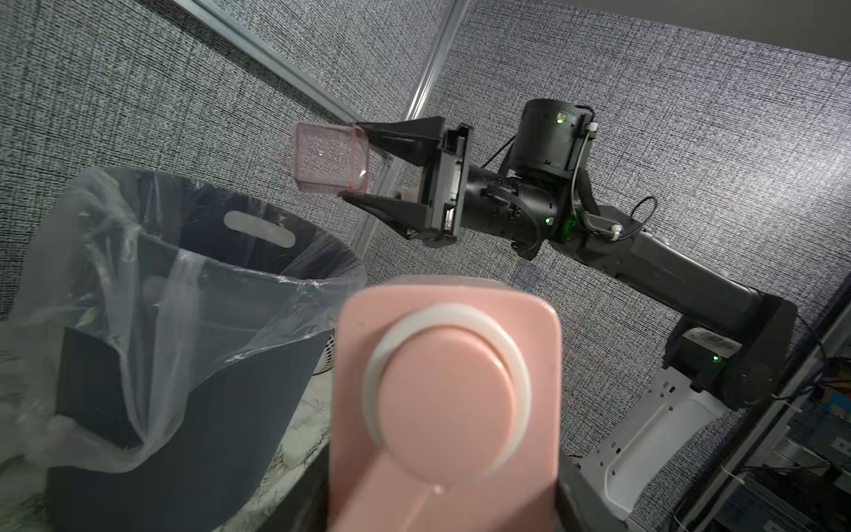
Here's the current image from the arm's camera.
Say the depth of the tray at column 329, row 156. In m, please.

About 0.232 metres.

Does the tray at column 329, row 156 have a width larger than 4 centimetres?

yep

